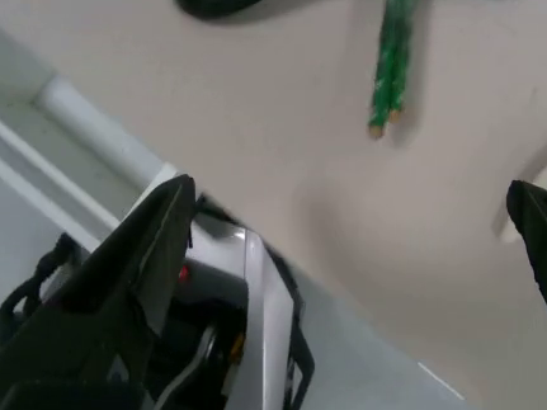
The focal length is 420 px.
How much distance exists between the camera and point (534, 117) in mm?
207

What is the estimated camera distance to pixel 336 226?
219 mm

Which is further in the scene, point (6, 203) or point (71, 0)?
point (6, 203)

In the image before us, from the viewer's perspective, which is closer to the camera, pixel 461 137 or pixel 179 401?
pixel 461 137

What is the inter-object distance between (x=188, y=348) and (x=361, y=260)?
27.72 inches

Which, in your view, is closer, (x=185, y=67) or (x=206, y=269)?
(x=185, y=67)

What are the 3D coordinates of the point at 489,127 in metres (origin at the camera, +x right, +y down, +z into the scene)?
(0.117, -0.042, 0.210)

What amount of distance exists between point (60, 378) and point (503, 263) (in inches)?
8.31

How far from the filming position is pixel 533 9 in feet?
0.687

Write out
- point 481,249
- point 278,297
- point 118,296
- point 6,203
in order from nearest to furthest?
point 118,296 → point 481,249 → point 278,297 → point 6,203

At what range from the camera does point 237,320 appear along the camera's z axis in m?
0.846

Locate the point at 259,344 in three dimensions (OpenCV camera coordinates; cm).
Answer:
(-2.3, 26.1, 78.2)

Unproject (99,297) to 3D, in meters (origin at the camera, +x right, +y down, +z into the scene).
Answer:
(-0.034, 0.018, 0.086)

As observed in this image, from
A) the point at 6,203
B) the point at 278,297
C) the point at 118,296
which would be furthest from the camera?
the point at 6,203

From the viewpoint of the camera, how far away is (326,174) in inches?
8.69

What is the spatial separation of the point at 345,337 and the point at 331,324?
0.046 metres

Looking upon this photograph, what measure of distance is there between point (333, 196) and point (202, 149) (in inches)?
2.94

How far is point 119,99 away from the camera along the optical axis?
234 millimetres

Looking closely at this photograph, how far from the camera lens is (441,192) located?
0.701 feet

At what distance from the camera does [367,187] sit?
218 millimetres

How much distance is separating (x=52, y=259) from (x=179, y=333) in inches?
11.16

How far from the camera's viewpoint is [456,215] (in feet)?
0.698

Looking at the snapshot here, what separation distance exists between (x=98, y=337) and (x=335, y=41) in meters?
0.196
